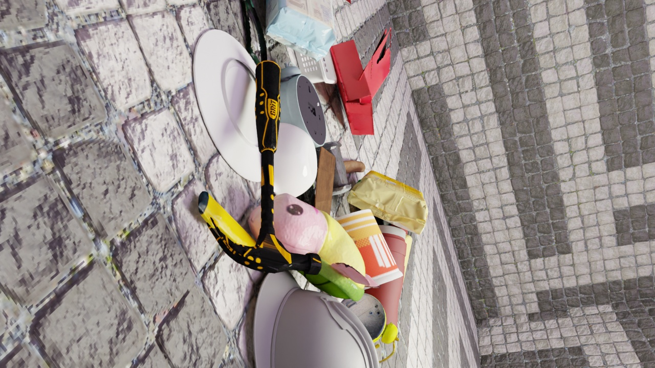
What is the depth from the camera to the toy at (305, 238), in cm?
63.1
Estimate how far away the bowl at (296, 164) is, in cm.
68.3
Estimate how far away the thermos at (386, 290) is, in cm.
88.5
